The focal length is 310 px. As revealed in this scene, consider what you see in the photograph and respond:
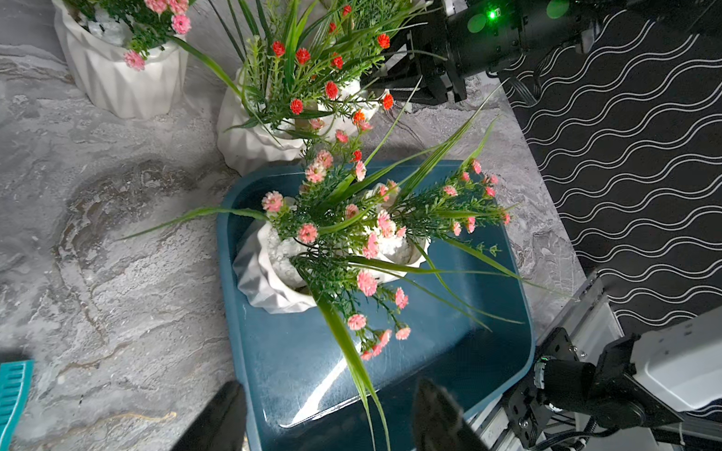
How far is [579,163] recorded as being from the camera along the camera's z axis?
64.9 centimetres

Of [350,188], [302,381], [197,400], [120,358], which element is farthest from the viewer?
[302,381]

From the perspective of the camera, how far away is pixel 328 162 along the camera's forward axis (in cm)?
16.6

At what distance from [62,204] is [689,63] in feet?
2.65

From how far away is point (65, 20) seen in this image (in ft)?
0.61

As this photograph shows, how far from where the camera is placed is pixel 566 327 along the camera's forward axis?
0.58 metres

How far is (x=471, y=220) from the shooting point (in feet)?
0.81

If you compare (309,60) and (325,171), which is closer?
(325,171)

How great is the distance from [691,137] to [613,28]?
8.02 inches

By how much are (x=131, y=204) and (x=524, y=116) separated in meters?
0.73

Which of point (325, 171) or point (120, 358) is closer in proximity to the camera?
point (325, 171)

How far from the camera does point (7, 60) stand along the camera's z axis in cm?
22.2

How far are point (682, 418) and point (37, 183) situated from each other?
647mm

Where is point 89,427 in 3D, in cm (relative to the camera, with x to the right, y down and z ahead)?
(-19.5, 13.6, 20.3)

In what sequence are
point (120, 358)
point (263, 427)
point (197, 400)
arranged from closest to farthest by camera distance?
point (120, 358) → point (197, 400) → point (263, 427)

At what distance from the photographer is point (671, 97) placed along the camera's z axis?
0.54 metres

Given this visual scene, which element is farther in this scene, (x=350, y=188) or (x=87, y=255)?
(x=87, y=255)

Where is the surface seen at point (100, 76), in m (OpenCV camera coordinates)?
(-0.196, -0.104, 0.214)

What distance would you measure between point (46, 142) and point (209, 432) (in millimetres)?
292

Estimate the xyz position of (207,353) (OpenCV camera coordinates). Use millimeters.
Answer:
(-134, 104, 256)

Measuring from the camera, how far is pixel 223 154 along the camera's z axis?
0.29 metres

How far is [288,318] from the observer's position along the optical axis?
30.3cm

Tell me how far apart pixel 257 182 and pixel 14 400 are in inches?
8.12
